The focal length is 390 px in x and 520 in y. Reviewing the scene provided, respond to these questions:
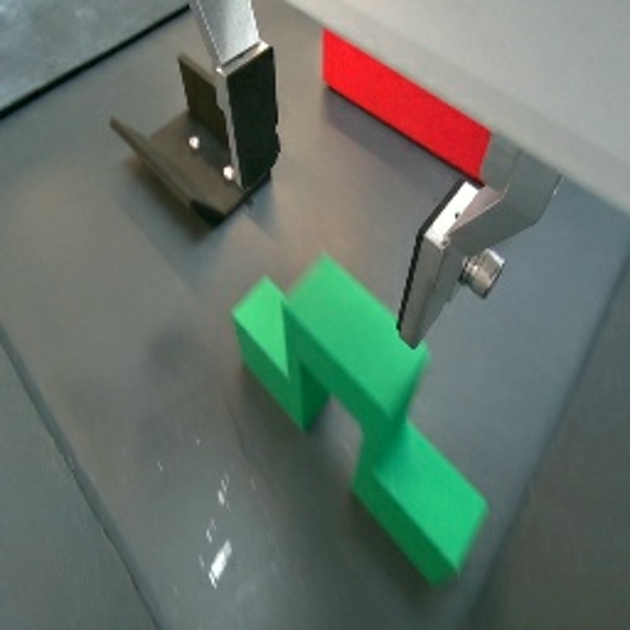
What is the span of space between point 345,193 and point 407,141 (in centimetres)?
8.6

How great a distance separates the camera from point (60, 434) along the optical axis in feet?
0.838

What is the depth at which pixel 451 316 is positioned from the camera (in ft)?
0.957

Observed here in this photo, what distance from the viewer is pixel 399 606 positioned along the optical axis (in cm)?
20.9

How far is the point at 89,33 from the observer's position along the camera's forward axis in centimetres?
44.9

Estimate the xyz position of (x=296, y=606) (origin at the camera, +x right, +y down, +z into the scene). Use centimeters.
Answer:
(-0.6, 12.1, 21.1)

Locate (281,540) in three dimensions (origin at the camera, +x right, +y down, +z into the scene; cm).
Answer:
(-1.5, 10.0, 22.5)

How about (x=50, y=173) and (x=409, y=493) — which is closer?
(x=409, y=493)

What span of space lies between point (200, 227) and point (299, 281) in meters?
0.098

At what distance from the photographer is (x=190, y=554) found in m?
0.223

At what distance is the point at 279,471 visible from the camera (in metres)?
0.243

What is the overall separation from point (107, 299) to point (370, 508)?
0.232m

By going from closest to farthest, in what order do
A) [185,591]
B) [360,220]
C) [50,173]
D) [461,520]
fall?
1. [461,520]
2. [185,591]
3. [360,220]
4. [50,173]

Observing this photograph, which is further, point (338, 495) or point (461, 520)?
point (338, 495)

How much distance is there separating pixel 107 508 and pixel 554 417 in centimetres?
29.3

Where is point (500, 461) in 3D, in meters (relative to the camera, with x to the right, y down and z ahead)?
(0.123, 0.070, 0.243)

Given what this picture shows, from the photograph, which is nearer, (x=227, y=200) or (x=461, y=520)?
(x=461, y=520)

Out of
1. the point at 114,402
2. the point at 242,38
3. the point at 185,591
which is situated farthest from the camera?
the point at 114,402

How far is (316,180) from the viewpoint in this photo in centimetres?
35.9

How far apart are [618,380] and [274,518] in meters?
0.223

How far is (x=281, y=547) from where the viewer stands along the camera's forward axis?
224 millimetres

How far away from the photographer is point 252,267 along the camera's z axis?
0.315m

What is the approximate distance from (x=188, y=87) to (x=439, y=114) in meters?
0.242
